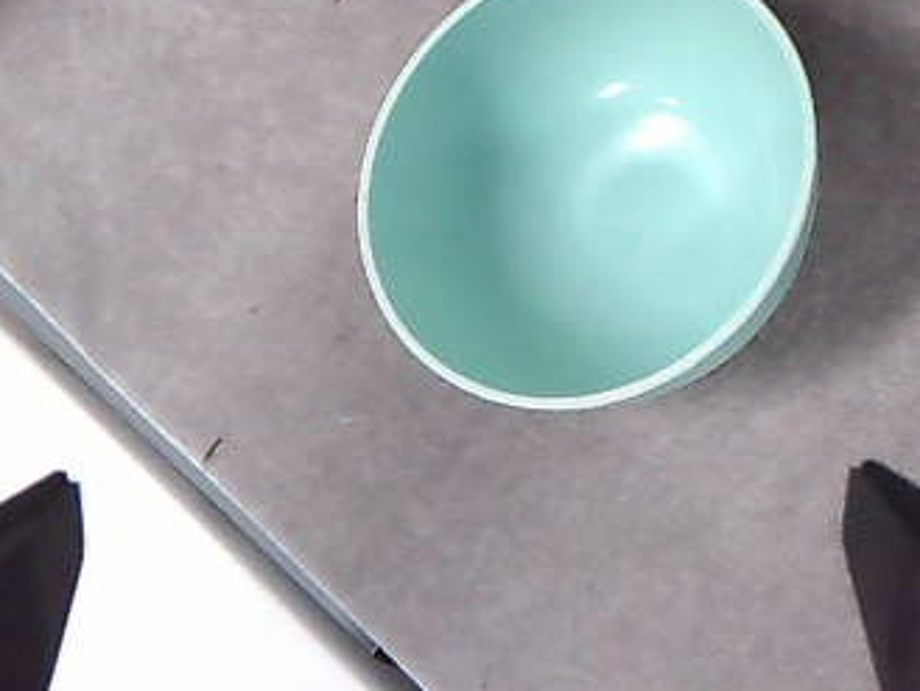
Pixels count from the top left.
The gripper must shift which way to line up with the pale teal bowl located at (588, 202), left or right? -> Right
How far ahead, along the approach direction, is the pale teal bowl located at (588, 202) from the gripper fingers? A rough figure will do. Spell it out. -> Twenty-three centimetres
